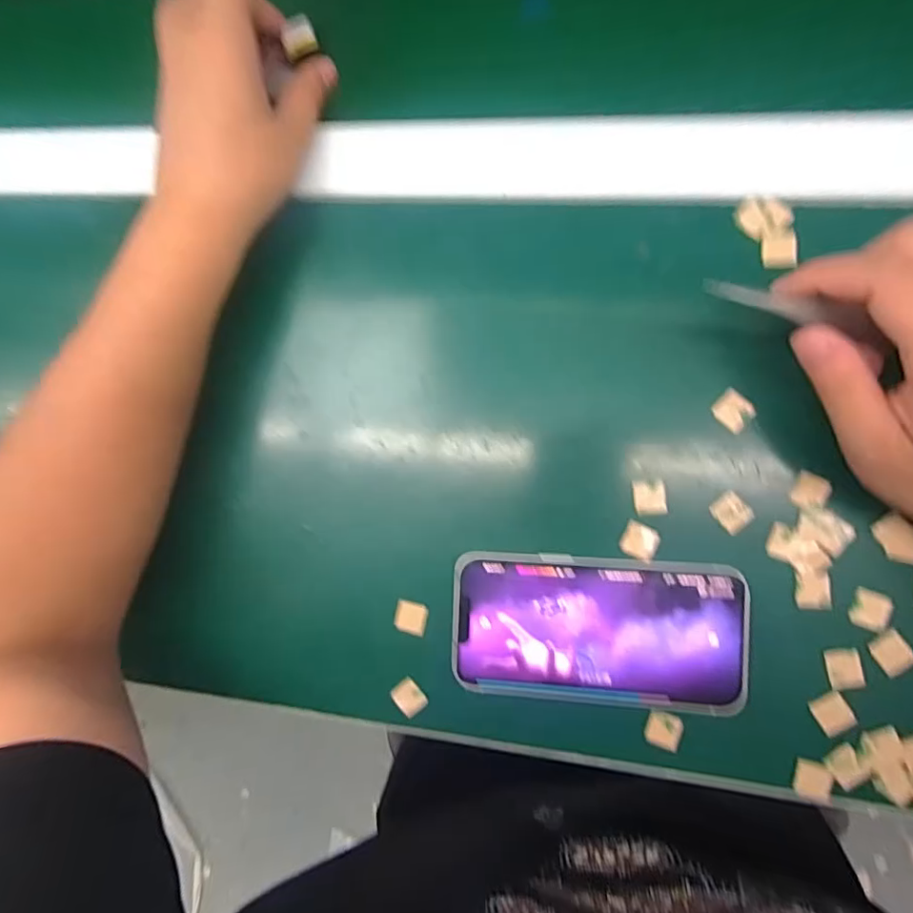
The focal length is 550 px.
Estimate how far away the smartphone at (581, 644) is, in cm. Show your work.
Edges: (452, 624), (749, 643)
Physical size across the view ≈ 15.4 cm
Size in the image = √((749 − 452)² + (643 − 624)²) = 298 px
Distance = focal length × physical size / size in the image = 550 × 15.4 / 298 = 28.4 cm
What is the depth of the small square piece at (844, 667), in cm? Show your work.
Edges: (844, 649), (844, 691)
Physical size across the view ≈ 2.1 cm
Size in the image = 691 − 649 = 42 px
Distance = focal length × physical size / size in the image = 550 × 2.1 / 42 = 27.5 cm
